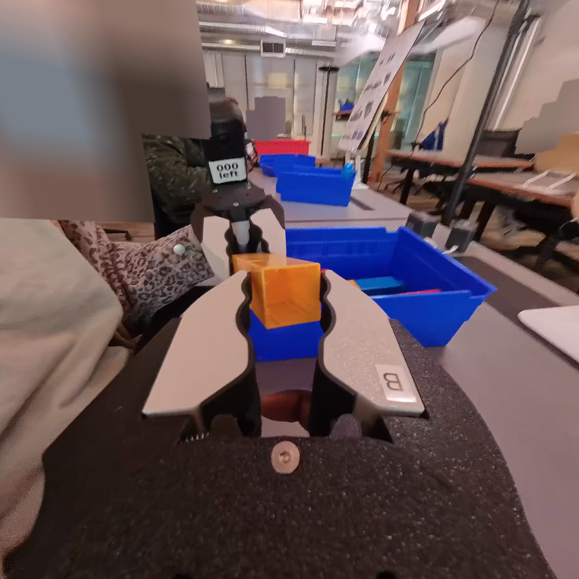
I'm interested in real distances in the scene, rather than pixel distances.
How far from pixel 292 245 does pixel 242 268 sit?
0.911ft

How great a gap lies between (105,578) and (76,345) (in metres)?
0.28

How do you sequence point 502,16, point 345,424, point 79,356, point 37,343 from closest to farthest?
point 345,424, point 37,343, point 79,356, point 502,16

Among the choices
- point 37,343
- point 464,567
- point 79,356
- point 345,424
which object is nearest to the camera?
point 464,567

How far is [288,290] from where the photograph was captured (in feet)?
0.41

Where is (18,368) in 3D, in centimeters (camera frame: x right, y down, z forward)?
(-21.4, 6.3, 19.2)

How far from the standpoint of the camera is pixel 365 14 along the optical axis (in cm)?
442.4

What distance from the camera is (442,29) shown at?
4.76m

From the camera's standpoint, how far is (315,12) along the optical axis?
4.76 m

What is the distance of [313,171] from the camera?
1.06 m

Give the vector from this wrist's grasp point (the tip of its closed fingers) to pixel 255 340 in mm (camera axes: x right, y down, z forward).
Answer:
(-37, 67, 135)

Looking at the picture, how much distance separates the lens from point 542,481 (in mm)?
212

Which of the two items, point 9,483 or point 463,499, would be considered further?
point 9,483

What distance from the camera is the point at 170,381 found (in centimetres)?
6.9

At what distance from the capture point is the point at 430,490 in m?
0.05

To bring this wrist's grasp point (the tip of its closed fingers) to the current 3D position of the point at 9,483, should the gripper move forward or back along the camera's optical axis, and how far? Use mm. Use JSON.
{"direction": "forward", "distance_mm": 34}

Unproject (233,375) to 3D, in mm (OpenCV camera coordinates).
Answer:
(-16, 25, 71)

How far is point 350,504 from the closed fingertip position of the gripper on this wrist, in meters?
0.11

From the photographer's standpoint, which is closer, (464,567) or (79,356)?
(464,567)

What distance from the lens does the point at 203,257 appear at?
353 millimetres

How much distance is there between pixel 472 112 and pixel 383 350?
6733 mm

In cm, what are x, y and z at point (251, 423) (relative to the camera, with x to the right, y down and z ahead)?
(-3.7, 12.9, 23.3)

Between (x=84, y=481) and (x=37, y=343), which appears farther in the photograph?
(x=37, y=343)

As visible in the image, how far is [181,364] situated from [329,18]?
716.9 cm

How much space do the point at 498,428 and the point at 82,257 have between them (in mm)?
480

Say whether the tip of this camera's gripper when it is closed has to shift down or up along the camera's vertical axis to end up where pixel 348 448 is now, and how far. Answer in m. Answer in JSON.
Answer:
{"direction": "down", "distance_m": 0.042}

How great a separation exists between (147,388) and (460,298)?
31.3 cm
